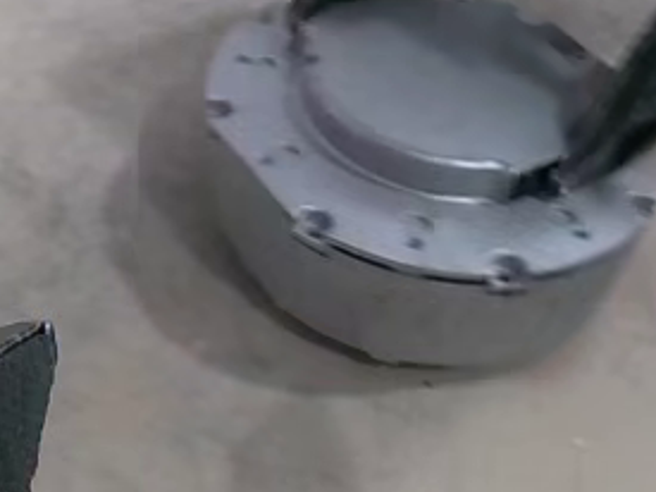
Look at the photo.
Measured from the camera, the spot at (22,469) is 9.5 centimetres away.
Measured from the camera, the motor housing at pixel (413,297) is 16.9 centimetres away.
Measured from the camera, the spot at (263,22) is 21.6 centimetres away.
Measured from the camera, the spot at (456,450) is 17.9 centimetres away.
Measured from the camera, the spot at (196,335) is 18.8 centimetres away.
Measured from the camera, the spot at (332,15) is 20.6 centimetres away.
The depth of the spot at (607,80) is 19.8 centimetres.
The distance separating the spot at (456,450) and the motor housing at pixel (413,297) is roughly 3.3 centimetres.
